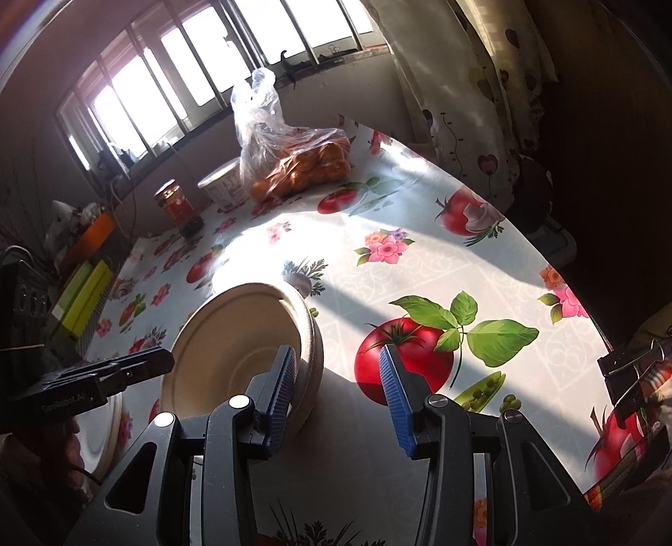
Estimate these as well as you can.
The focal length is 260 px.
what depth is the surface at [374, 294] at
A: 63 mm
B: 215 mm
C: 116 mm
D: 34 mm
B: 215 mm
Based on this photo, what's the distance between the surface at [374, 294] and the surface at [340, 360]?
A: 63 mm
B: 38 mm
C: 176 mm
D: 106 mm
A: 63 mm
Depth estimate for the surface at [445, 391], please.
A: 14 mm
B: 30 mm
C: 140 mm
D: 65 mm
C: 140 mm
What depth would a depth sensor at the camera report for the surface at [340, 360]?
A: 89 mm
B: 42 mm
C: 186 mm
C: 186 mm
